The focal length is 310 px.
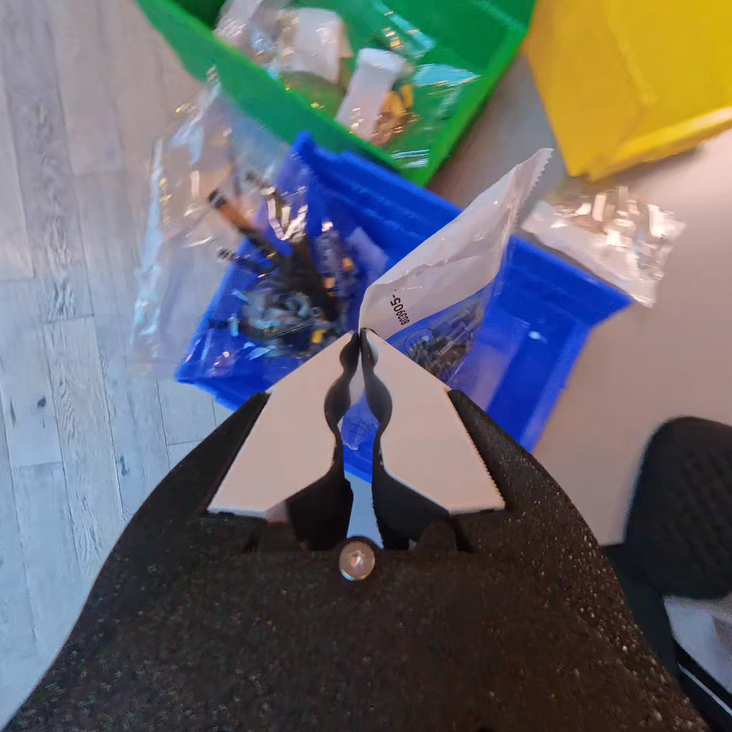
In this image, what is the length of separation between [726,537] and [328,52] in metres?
0.642

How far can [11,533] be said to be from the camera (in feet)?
3.237

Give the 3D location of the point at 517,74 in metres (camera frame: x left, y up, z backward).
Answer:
(-0.165, 0.318, -0.335)

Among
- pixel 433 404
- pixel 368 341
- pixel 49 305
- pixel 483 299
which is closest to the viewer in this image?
pixel 433 404

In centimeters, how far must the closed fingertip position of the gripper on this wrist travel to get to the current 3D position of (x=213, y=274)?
12.2

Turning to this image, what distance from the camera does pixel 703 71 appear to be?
0.333 meters

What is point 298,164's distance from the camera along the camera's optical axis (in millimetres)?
211

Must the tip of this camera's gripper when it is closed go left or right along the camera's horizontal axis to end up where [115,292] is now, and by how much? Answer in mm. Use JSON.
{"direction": "left", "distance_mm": 810}

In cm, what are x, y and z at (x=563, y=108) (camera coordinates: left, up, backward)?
(-19.8, 25.9, -30.8)

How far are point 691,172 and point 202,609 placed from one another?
0.539 metres

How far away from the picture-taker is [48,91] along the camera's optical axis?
0.991 metres

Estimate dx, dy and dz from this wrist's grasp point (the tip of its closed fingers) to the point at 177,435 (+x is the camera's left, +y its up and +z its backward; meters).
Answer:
(0.612, -0.240, -0.844)

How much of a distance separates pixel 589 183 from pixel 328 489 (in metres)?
0.429

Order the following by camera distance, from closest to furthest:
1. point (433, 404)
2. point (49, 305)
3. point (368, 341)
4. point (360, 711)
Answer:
1. point (360, 711)
2. point (433, 404)
3. point (368, 341)
4. point (49, 305)

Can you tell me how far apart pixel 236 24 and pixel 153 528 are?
444 millimetres

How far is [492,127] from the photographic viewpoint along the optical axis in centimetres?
33.4

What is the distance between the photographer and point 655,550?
314 mm

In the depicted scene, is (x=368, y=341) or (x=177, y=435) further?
(x=177, y=435)

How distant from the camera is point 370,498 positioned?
0.326 meters

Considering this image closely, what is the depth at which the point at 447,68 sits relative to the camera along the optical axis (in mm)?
330

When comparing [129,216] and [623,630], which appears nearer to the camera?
[623,630]

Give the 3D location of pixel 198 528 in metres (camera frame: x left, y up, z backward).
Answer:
(0.033, -0.032, -0.060)

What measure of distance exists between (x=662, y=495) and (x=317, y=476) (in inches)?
16.24

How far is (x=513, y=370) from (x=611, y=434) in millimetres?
127

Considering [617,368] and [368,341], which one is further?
[617,368]

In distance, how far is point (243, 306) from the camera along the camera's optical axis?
0.235 metres

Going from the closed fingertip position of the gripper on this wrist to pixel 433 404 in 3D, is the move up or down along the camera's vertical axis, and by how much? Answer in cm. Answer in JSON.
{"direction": "down", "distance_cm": 2.6}
